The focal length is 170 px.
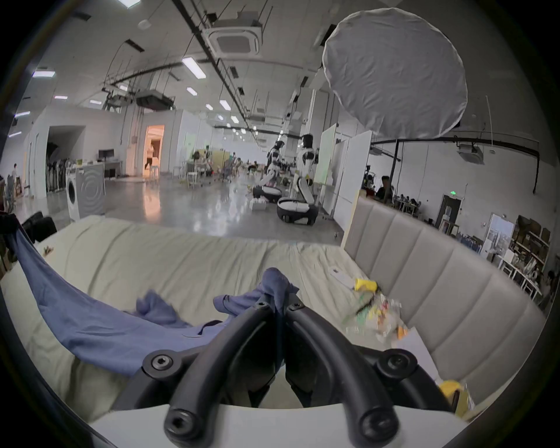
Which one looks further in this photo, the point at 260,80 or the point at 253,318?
the point at 260,80

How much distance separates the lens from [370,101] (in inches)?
27.03

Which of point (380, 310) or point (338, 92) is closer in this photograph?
point (380, 310)

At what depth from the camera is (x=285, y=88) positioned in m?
5.30

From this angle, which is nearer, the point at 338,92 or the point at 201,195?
the point at 338,92

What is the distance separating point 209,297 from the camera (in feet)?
1.56

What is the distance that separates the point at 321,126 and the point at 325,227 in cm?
420.2

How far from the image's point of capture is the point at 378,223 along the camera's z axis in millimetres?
691

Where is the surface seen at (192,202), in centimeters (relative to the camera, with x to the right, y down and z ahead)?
(-189.3, -47.1, 324.2)

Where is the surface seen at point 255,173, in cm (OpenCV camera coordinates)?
(-102.4, -208.2, 655.2)

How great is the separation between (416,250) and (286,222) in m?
2.41

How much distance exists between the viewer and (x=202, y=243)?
0.78 m

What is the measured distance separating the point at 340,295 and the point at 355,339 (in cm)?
20.6

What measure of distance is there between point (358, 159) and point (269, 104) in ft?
19.66

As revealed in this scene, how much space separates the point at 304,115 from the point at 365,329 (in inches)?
294.62

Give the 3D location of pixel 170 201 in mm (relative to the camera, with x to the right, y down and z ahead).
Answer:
(-2405, -510, 3097)

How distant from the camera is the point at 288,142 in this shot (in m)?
6.58

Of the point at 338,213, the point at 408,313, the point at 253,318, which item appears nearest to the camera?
the point at 253,318

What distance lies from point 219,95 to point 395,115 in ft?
24.83

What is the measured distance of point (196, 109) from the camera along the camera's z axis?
5.64 meters

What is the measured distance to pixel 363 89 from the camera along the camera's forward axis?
0.65m

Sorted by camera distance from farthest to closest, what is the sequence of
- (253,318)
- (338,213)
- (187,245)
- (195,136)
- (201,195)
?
(195,136), (201,195), (338,213), (187,245), (253,318)

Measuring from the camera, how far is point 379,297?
54.1cm
